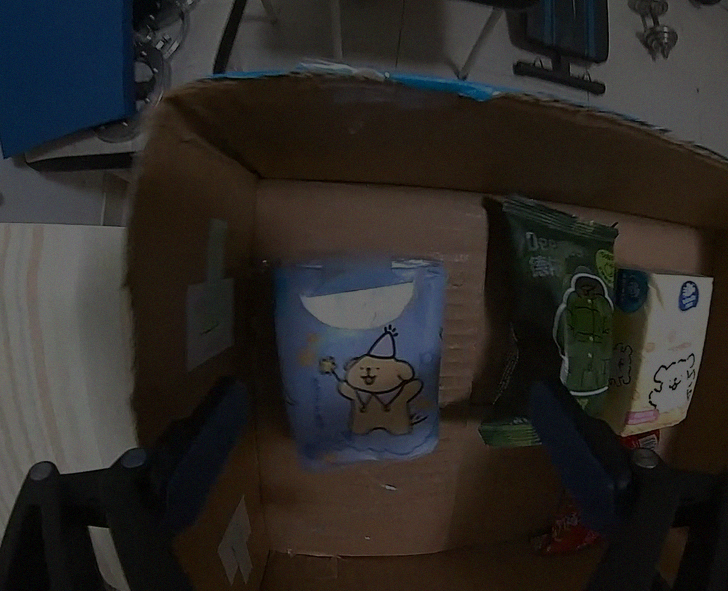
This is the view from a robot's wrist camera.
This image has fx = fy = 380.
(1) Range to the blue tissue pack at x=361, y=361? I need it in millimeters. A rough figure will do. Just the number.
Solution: 156
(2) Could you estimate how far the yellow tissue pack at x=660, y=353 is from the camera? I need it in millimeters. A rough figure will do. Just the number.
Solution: 148
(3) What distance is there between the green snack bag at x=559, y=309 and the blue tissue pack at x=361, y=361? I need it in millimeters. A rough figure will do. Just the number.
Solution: 89
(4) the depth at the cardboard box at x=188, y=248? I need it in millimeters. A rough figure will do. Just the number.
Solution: 109
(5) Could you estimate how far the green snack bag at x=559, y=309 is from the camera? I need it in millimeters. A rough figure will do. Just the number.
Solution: 150
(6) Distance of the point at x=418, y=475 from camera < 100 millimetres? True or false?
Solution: false
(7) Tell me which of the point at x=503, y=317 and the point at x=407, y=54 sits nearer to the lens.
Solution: point at x=503, y=317
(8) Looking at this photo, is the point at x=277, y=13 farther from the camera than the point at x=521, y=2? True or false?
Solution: true
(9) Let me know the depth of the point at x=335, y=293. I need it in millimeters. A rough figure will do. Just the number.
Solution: 149
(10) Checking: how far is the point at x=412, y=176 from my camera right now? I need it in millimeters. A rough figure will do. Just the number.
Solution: 155
